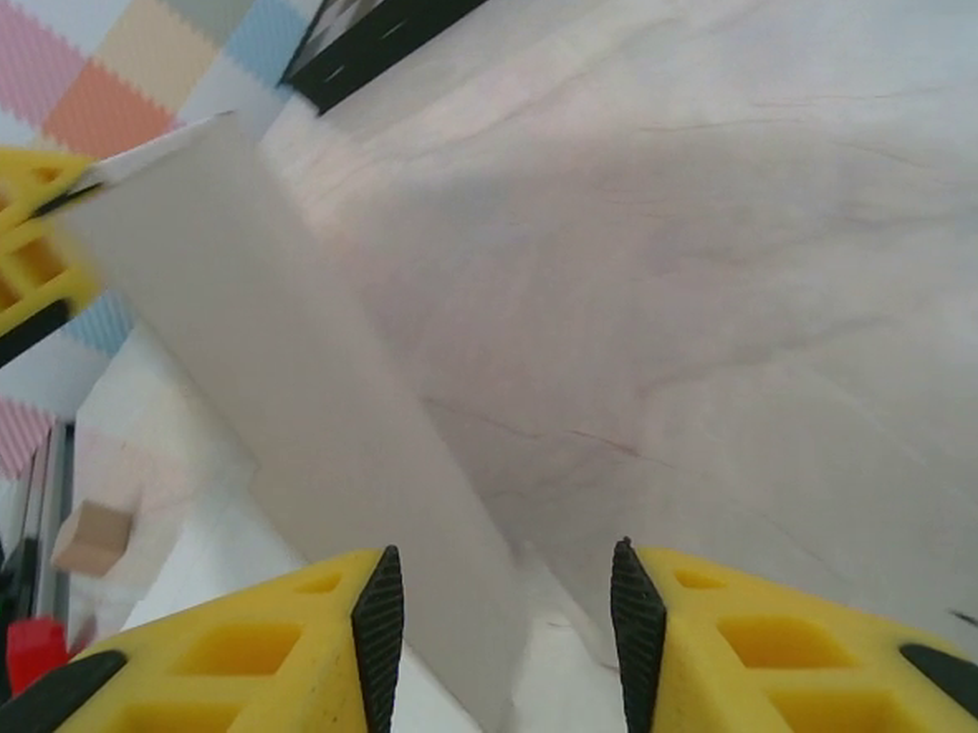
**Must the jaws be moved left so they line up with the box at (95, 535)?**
yes

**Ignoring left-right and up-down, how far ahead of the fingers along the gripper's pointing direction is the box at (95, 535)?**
22.6 centimeters

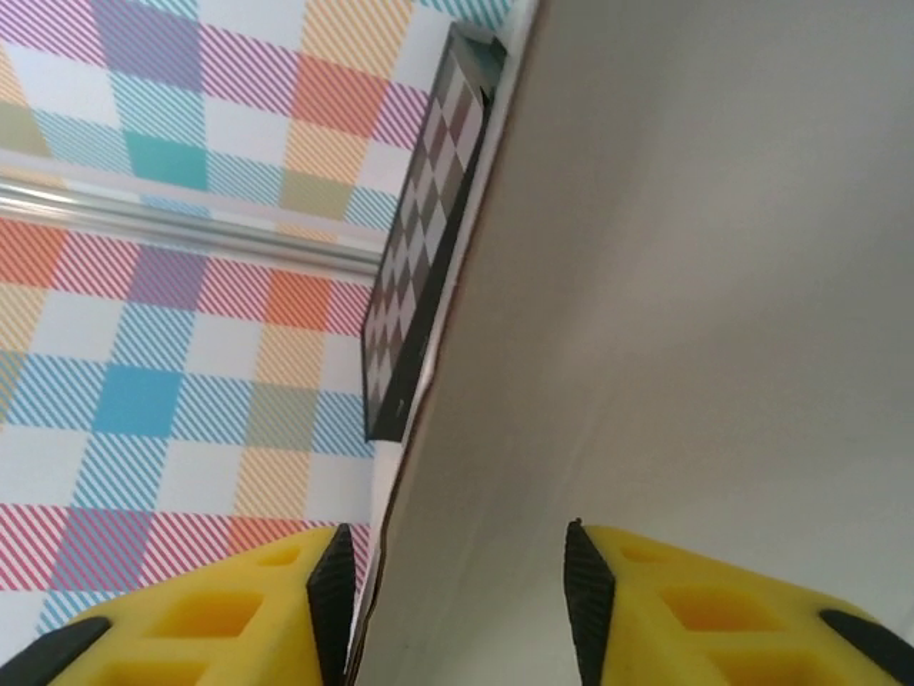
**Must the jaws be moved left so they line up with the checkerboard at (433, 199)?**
yes

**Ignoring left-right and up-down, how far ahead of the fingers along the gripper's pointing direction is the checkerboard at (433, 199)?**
39.5 centimeters

